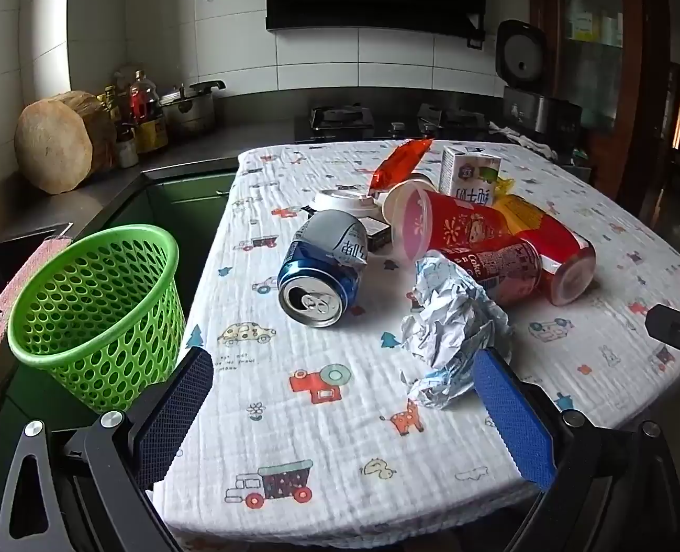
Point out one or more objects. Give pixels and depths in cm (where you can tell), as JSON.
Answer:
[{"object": "table", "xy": [320, 507], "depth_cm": 15.6}, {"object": "crumpled foil wrapper", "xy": [449, 329], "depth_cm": 19.0}, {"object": "green mesh basket", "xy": [100, 303]}, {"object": "blue can", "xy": [322, 269], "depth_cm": 25.2}]

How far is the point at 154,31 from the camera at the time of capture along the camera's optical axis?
2.798ft

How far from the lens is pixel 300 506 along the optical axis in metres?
0.156

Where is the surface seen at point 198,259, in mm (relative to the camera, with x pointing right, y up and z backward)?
(-434, 48, -924)

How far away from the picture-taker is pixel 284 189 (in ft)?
1.715

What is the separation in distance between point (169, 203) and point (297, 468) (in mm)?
842

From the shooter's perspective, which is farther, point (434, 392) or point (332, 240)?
point (332, 240)

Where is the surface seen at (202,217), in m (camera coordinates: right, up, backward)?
(-0.392, 0.163, -0.850)

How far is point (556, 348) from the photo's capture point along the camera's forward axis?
0.239 m

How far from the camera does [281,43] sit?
1.002 metres

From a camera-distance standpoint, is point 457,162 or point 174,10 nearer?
point 457,162

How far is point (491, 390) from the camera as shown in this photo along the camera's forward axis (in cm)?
9.6

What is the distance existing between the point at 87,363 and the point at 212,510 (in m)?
0.207

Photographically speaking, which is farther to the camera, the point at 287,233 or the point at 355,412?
the point at 287,233

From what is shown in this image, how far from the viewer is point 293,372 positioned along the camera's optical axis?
23.9cm

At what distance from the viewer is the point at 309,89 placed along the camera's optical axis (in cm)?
112.7

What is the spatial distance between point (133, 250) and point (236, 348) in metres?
0.299

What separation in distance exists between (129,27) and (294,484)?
1.554 metres
